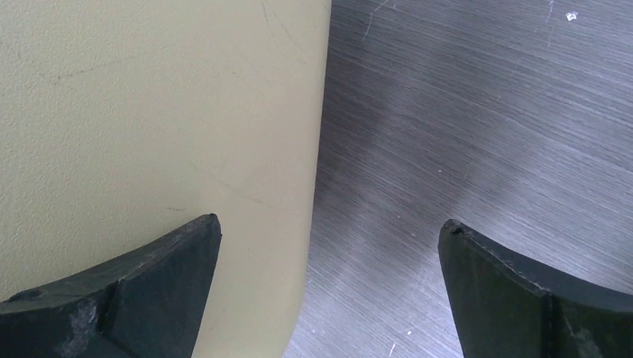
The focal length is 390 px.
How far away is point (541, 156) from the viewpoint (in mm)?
311

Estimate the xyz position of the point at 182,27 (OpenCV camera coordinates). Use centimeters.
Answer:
(-4.3, -4.9, 12.8)

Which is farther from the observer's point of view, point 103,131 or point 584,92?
point 584,92

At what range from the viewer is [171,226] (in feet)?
0.46

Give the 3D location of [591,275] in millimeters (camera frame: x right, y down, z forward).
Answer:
(216, 75, 292)

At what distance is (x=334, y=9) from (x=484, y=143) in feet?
0.69

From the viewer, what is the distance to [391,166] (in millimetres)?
372

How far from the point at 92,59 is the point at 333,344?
36.0cm

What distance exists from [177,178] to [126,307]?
0.195ft

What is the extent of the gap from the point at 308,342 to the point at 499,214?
0.766ft

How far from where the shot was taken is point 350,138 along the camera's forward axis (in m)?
0.39

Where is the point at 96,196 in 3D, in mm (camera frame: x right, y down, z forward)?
(-64, 5, 116)

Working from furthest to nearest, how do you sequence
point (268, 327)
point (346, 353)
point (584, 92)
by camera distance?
point (346, 353) → point (584, 92) → point (268, 327)

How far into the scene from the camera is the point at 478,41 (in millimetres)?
337

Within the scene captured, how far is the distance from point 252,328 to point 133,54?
13.7 centimetres

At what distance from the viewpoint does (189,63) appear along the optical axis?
0.13 metres

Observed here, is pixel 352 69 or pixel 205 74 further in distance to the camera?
pixel 352 69

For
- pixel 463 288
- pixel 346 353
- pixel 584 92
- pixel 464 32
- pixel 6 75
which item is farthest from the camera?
pixel 346 353

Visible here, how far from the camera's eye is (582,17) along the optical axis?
0.982 feet

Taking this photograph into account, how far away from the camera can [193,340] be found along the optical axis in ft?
0.42

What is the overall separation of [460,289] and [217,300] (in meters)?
0.10

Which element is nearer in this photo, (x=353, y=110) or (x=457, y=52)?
(x=457, y=52)

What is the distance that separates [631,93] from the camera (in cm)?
28.3
